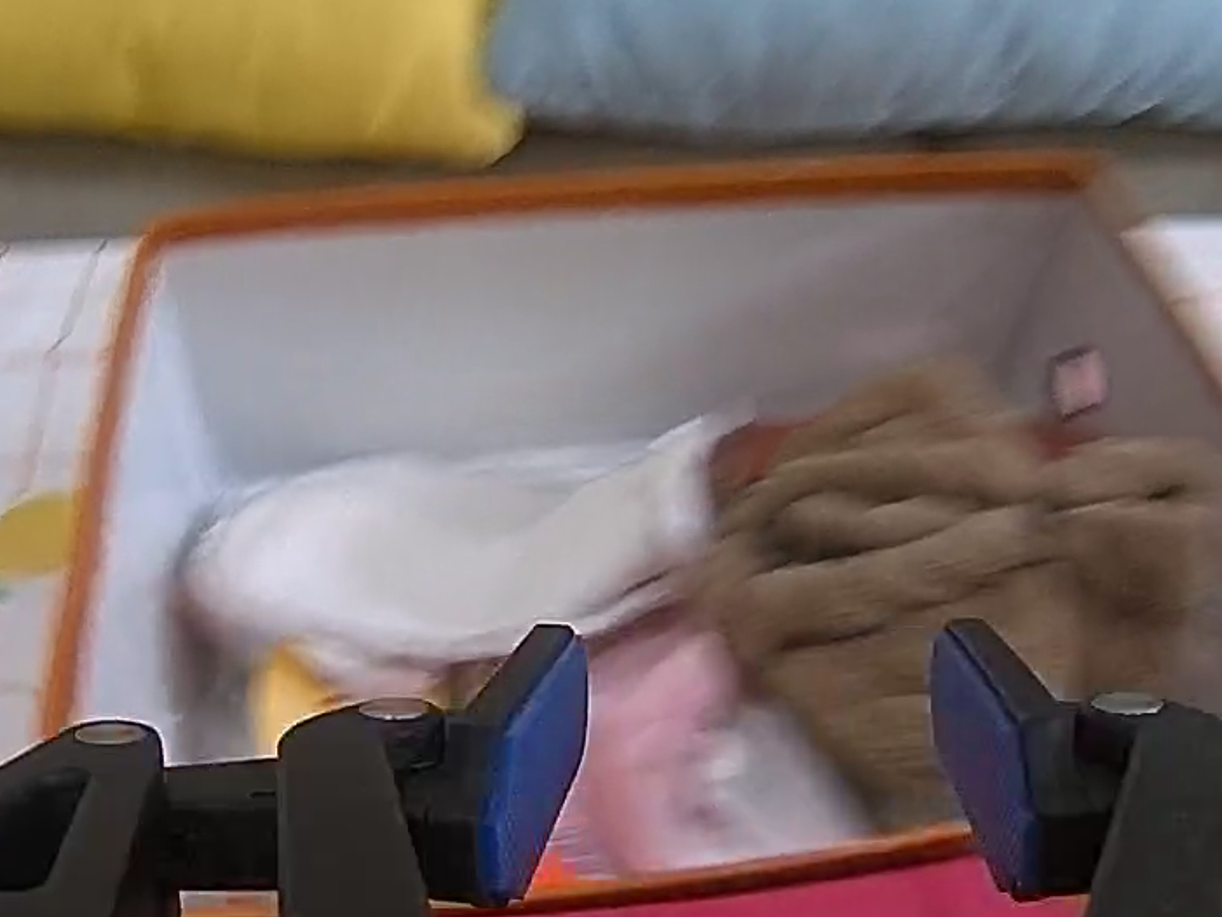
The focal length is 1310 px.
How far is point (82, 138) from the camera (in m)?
0.540
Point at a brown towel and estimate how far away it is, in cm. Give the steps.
Pixel: (907, 513)
Endpoints: (755, 690), (1180, 442)
Apparent size = √((1180 - 755)² + (690 - 442)²) = 492 px
Real size ≈ 11.9 cm
Depth = focal length · real size / apparent size = 1310 · 11.9 / 492 = 31.7 cm
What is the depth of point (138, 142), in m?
0.542
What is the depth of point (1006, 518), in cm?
29.8
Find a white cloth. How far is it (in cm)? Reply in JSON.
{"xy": [393, 567], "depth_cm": 34.1}
